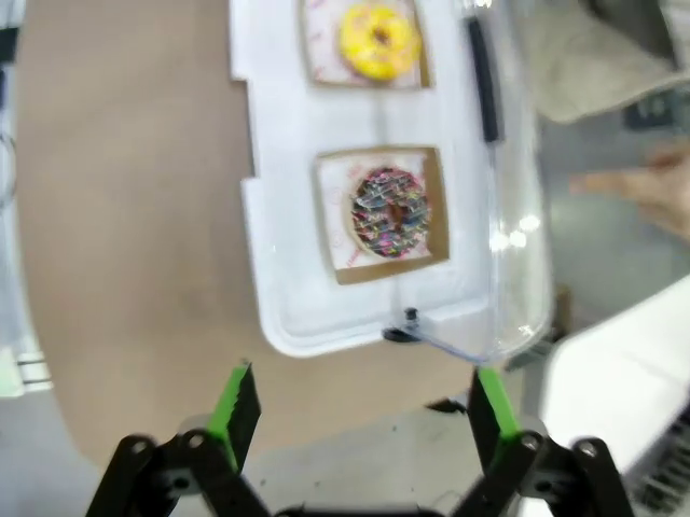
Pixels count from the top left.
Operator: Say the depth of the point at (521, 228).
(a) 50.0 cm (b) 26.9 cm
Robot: (b) 26.9 cm
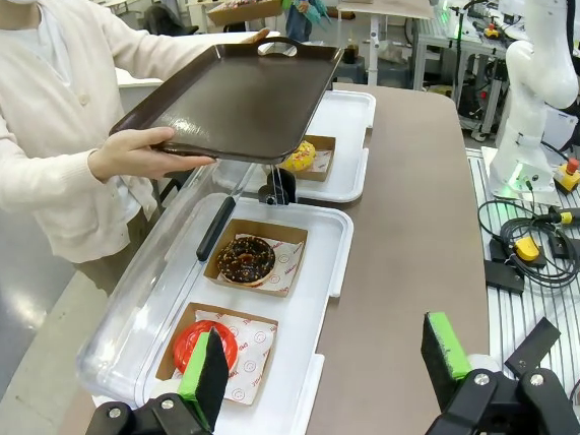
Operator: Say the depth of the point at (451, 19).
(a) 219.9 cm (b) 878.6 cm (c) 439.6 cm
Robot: (a) 219.9 cm
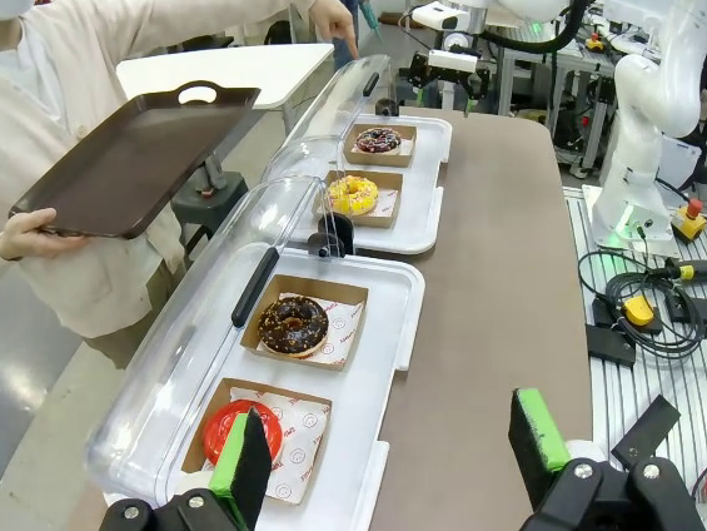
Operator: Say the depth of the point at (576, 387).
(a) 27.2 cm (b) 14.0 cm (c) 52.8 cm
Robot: (c) 52.8 cm
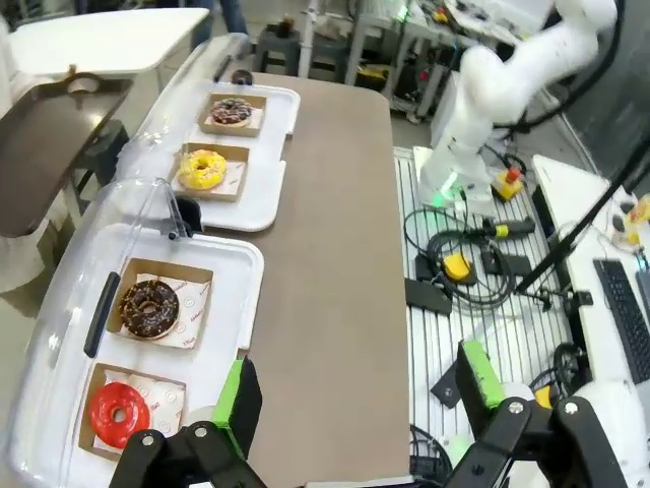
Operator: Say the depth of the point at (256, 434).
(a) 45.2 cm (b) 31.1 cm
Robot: (a) 45.2 cm
